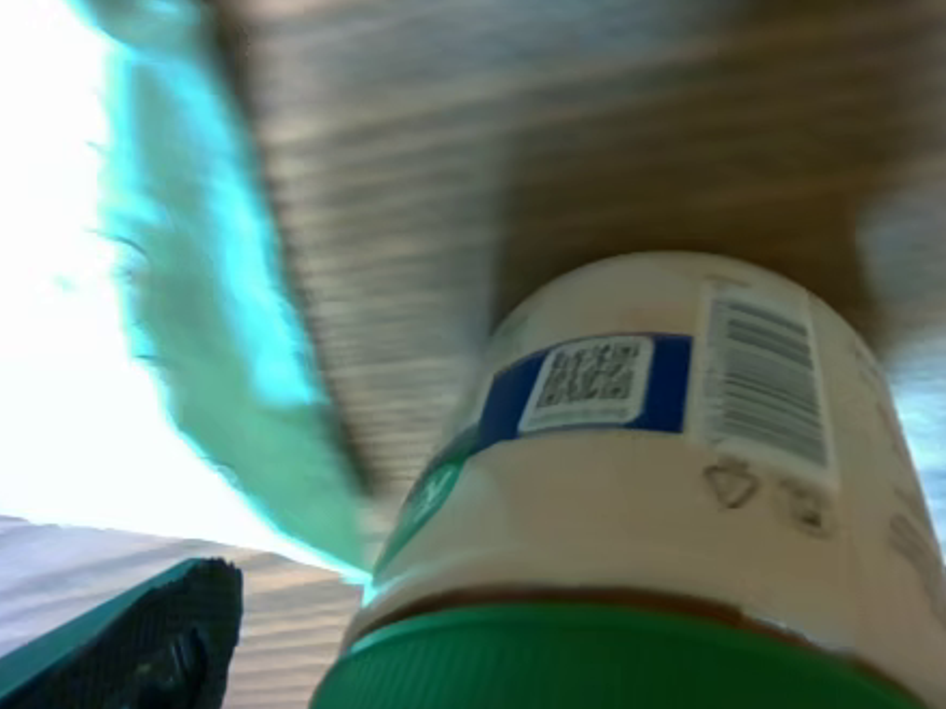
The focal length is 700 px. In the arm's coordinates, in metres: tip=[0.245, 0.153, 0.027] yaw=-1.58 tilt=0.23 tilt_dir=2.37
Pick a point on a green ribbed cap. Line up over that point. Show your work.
Green ribbed cap: pixel (509, 666)
Going straight down, the gripper lands at: (606, 423)
Error right in the picture: about 0.000 m
Error up in the picture: about 0.031 m (measured in the arm's xy plane; from this camera angle, the point appears below the landing spot)
Picture right, in the arm's axes = (cos(yaw), sin(yaw)) = (cos(-1.58), sin(-1.58)) = (-0.009, -1.000)
Picture up, in the arm's axes = (-sin(yaw), cos(yaw)) = (1.000, -0.009)
Move = error right * picture right + error up * picture up = 0.000 * (-0.009, -1.000) + 0.031 * (1.000, -0.009) = (0.031, 0.000) m
New position = tip + move = (0.245, 0.153) + (0.031, 0.000) = (0.276, 0.153) m
Length of the move = sqrt(0.031^2 + 0.000^2) = 0.031 m
Lined up to begin with (within 0.02 m)? 0.031 >= 0.02, so no
